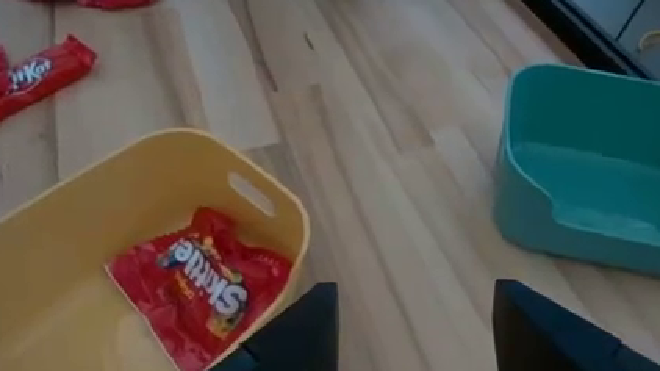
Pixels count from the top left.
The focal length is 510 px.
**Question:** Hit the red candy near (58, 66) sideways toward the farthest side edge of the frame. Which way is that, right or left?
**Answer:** right

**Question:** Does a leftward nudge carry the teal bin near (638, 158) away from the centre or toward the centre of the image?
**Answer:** toward the centre

